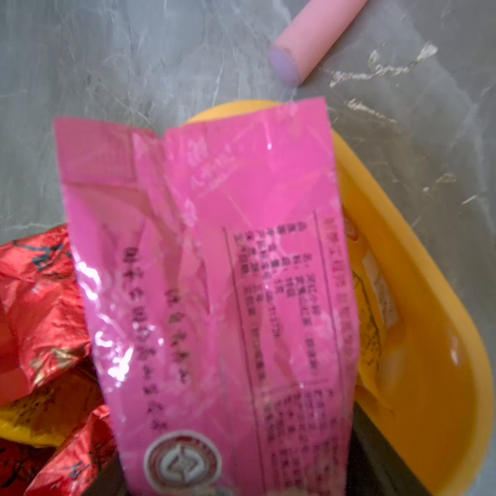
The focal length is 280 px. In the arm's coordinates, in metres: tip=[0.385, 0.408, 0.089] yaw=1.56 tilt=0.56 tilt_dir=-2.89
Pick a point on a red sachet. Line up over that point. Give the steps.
Red sachet: at (16, 282)
Spot straight below the gripper: (273, 354)
Gap right in the image ≈ -0.086 m
Gap up in the image ≈ 0.040 m
Image right, in the arm's axes = (cos(yaw), sin(yaw)) = (cos(1.56), sin(1.56)) = (0.011, 1.000)
Image up, in the arm's axes = (-sin(yaw), cos(yaw)) = (-1.000, 0.011)
Move = gap right · image right + gap up · image up = -0.086 · (0.011, 1.000) + 0.040 · (-1.000, 0.011) = (-0.041, -0.086) m
New position = tip + move = (0.385, 0.408) + (-0.041, -0.086) = (0.344, 0.322) m
Length of the move = √((-0.041)² + (-0.086)²) = 0.095 m
Already lined up (within 0.02 m)? 0.095 ≥ 0.02, so no
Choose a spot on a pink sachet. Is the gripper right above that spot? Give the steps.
Pink sachet: at (204, 212)
Spot straight below the gripper: (273, 354)
Gap right in the image ≈ -0.004 m
Gap up in the image ≈ 0.055 m
Image right, in the arm's axes = (cos(yaw), sin(yaw)) = (cos(1.56), sin(1.56)) = (0.011, 1.000)
Image up, in the arm's axes = (-sin(yaw), cos(yaw)) = (-1.000, 0.011)
Move = gap right · image right + gap up · image up = -0.004 · (0.011, 1.000) + 0.055 · (-1.000, 0.011) = (-0.055, -0.003) m
New position = tip + move = (0.385, 0.408) + (-0.055, -0.003) = (0.330, 0.405) m
Length of the move = √((-0.055)² + (-0.003)²) = 0.055 m
Lined up (within 0.02 m)? 0.055 ≥ 0.02, so no
